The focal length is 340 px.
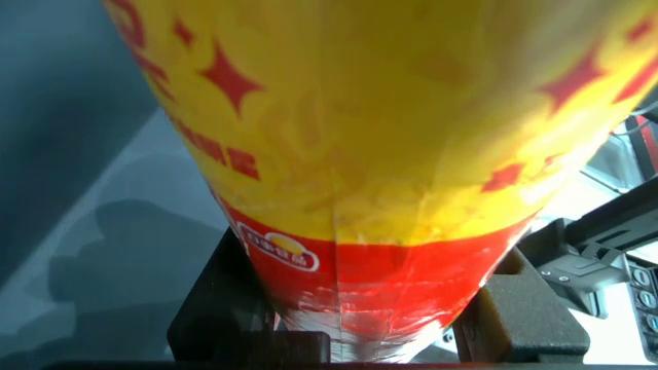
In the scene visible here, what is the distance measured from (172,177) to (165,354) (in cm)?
11.9

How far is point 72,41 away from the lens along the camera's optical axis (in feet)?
0.930

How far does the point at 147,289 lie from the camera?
0.207 metres

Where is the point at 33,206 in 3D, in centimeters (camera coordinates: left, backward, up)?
(18.6, -21.3, -1.1)

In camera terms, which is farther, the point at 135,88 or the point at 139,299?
the point at 135,88

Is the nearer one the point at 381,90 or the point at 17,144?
the point at 381,90

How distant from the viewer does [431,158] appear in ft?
0.121

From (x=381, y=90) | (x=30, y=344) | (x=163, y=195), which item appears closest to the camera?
(x=381, y=90)

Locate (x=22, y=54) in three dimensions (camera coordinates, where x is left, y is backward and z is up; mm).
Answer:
(237, -263, 103)

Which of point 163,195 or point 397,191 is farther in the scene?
point 163,195

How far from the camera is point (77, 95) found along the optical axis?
10.29 inches

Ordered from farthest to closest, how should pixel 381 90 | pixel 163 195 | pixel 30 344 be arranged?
pixel 163 195 → pixel 30 344 → pixel 381 90

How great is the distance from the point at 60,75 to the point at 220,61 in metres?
0.315

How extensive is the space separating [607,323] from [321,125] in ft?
1.516

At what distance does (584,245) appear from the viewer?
0.301 meters

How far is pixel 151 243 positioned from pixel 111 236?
0.024 m

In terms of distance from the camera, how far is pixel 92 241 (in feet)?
0.696

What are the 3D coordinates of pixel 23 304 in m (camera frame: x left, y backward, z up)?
(0.168, -0.186, -0.064)

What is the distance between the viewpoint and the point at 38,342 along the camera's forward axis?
0.180m

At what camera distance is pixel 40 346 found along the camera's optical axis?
179 millimetres

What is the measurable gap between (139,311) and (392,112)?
0.219m

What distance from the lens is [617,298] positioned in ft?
1.259

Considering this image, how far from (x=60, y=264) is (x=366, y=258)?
226 millimetres
